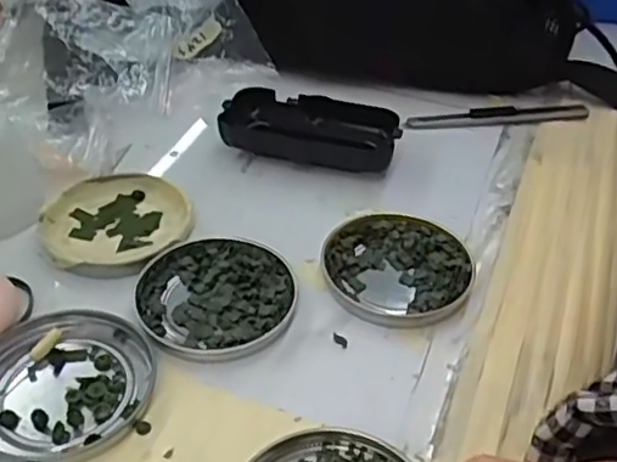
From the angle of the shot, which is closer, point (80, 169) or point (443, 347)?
point (443, 347)

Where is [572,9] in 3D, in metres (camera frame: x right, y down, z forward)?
(0.189, -0.159, 0.523)

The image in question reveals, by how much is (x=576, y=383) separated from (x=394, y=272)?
107 mm

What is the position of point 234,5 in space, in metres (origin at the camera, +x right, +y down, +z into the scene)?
(-0.055, -0.168, 0.548)

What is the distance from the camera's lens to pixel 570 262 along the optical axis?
15.49 inches

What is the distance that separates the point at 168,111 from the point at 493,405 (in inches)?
11.83

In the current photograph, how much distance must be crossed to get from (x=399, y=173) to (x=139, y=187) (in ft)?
0.526

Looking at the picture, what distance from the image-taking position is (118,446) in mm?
308

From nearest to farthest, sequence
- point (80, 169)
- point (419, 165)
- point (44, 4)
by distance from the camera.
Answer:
point (80, 169)
point (419, 165)
point (44, 4)

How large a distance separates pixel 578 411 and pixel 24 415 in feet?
0.738

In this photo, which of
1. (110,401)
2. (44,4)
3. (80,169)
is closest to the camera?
(110,401)

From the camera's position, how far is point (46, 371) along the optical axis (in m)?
0.338

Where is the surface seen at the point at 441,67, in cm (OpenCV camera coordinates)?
(10.2, -12.5, 56.1)

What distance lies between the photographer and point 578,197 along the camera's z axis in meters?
0.438

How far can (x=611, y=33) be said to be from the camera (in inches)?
26.61

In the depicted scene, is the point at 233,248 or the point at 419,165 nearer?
the point at 233,248

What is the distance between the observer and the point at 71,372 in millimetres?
337

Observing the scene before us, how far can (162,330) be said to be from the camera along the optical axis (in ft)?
1.172

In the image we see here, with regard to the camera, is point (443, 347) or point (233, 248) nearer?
point (443, 347)

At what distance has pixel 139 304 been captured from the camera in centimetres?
36.3

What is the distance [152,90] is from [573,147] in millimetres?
289

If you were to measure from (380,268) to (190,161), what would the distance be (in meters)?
0.149

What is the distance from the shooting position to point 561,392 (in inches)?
13.11
